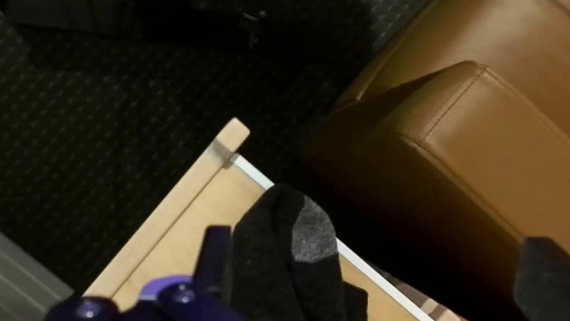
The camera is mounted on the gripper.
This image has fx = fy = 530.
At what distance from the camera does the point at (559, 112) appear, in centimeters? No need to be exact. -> ~76 centimeters
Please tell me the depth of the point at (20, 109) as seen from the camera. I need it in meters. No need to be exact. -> ~1.10 meters
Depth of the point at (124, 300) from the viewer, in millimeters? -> ~430 millimeters
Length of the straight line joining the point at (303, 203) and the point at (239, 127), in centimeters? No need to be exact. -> ~8 centimeters
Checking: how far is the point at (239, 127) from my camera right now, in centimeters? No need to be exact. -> ~42 centimeters
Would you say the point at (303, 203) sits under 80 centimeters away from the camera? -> yes
